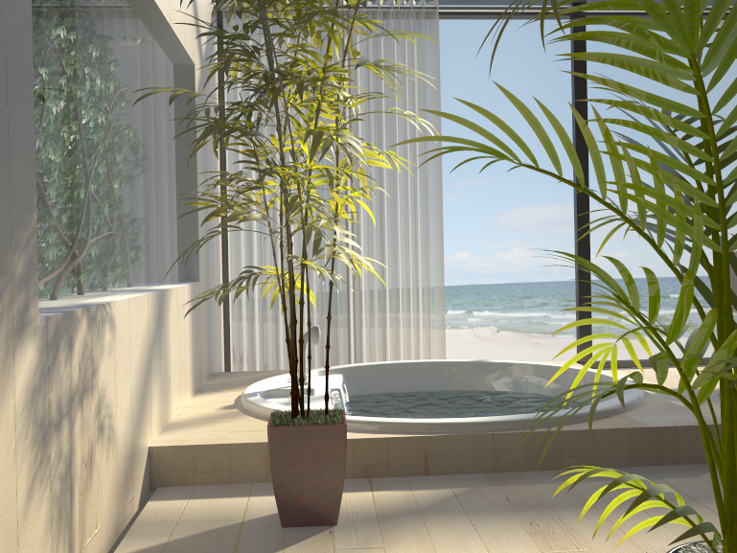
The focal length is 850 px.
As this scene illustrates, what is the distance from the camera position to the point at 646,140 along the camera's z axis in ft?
48.7

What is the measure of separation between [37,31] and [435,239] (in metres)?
3.18

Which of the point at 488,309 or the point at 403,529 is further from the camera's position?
the point at 488,309

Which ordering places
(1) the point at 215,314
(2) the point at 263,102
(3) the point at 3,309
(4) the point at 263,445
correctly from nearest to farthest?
(3) the point at 3,309, (2) the point at 263,102, (4) the point at 263,445, (1) the point at 215,314

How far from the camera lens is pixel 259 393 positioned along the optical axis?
11.1 feet

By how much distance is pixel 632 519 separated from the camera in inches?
85.5

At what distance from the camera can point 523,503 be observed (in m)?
2.34

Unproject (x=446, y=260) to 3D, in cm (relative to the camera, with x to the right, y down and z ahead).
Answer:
(140, -29, 1521)

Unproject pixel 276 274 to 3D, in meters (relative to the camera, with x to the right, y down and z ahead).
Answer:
(-0.26, -0.01, 2.41)

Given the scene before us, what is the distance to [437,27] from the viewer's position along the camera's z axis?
4679 mm

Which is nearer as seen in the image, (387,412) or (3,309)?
(3,309)

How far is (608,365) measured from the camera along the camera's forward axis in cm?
491

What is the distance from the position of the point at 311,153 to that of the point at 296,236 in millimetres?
2730

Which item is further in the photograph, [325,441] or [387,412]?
[387,412]

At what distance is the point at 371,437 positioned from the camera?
2.65m

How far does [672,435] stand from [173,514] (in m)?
1.55

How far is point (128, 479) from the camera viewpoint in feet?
7.63

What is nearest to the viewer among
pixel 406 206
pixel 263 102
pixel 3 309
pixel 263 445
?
pixel 3 309

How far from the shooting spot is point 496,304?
15224mm

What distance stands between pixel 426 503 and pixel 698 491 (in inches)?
30.8

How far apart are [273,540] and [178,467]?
0.62m

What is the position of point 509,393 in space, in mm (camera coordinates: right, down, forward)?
(671, 556, 4036)

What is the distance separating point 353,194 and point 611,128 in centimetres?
1365
